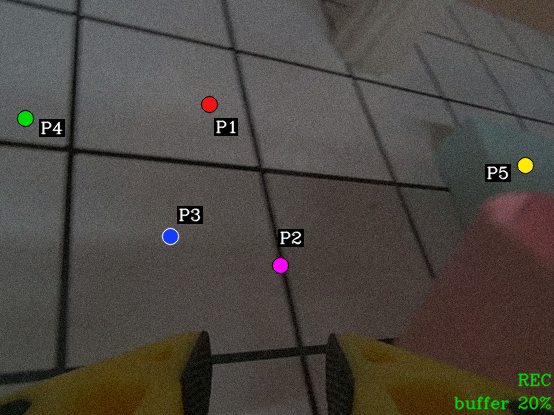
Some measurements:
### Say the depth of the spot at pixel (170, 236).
205 mm

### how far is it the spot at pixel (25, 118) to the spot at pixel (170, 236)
88 mm

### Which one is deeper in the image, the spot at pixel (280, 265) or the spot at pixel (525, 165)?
the spot at pixel (525, 165)

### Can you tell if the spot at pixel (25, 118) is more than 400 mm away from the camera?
no

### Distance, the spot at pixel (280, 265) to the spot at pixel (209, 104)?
105 mm

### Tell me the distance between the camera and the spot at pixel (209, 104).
261 mm

